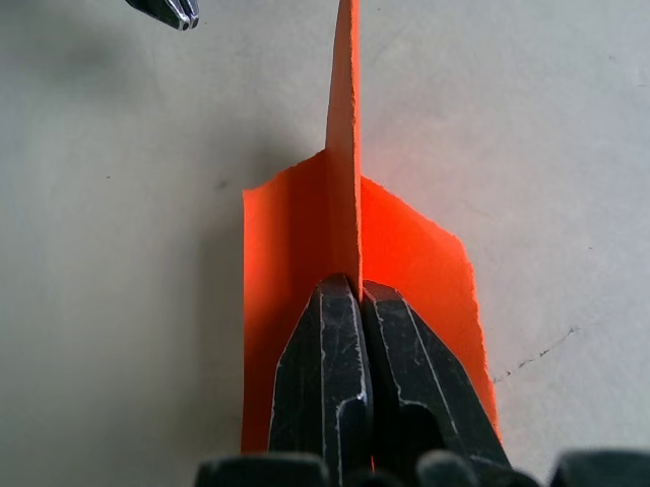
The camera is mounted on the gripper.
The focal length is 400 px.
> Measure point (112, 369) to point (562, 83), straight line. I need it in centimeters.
18.6 cm.
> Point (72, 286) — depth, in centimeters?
13.4 cm.
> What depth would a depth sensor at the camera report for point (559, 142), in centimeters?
13.8 cm.
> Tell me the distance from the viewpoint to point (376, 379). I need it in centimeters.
6.6 cm.
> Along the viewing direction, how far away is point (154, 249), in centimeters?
13.7 cm.
